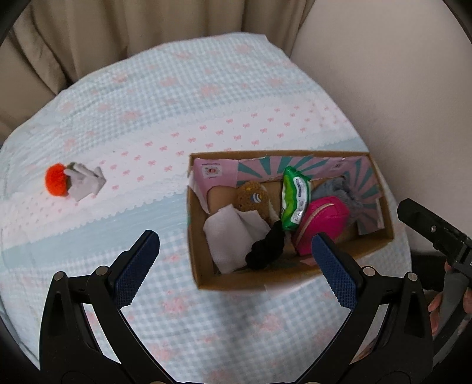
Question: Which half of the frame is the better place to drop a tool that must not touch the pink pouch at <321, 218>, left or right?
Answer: Left

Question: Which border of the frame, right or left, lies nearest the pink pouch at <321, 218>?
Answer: Right

